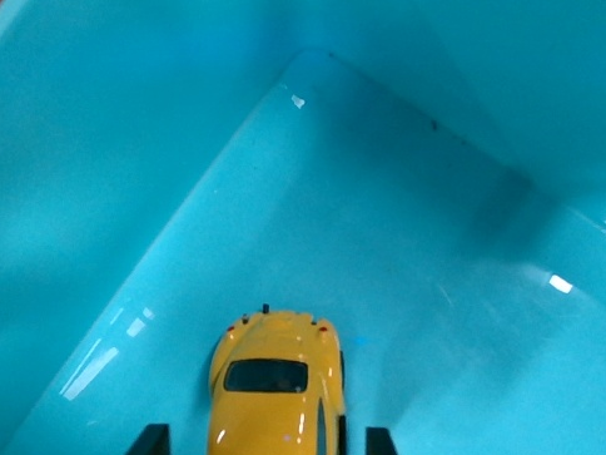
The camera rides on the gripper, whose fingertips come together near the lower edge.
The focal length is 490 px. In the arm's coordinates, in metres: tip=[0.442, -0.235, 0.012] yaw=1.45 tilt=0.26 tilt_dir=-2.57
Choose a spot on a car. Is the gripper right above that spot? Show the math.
Car: at (274, 446)
Where the gripper would land: (270, 449)
Offset right in the picture ≈ 0.006 m
Offset up in the picture ≈ 0.006 m
Picture right, in the arm's axes = (cos(yaw), sin(yaw)) = (cos(1.45), sin(1.45)) = (0.121, 0.993)
Picture up, in the arm's axes = (-sin(yaw), cos(yaw)) = (-0.993, 0.121)
Move = offset right × picture right + offset up × picture up = 0.006 × (0.121, 0.993) + 0.006 × (-0.993, 0.121) = (-0.005, 0.007) m
Goal = tip + move = (0.442, -0.235) + (-0.005, 0.007) = (0.437, -0.228) m
Length of the move = √((-0.005)² + 0.007²) = 0.009 m
Lined up (within 0.02 m)? 0.009 < 0.02, so yes
